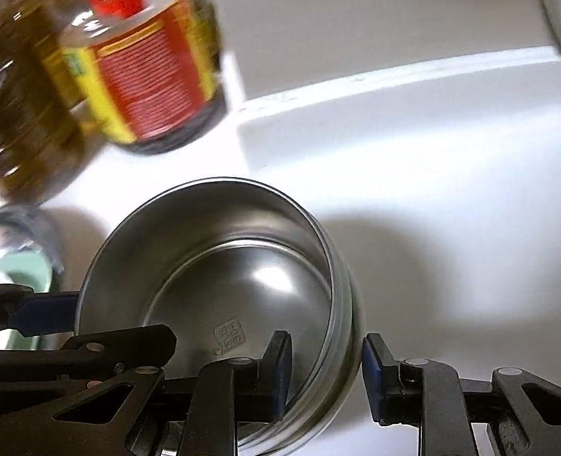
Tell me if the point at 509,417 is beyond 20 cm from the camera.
no

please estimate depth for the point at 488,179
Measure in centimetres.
28.1 cm.

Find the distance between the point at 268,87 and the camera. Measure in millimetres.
Looks like 280 mm.

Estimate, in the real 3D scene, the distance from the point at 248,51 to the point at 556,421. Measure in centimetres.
The distance is about 25.3 cm.

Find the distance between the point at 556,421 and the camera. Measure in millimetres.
66 mm or so.

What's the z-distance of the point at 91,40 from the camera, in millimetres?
That's 269 mm.

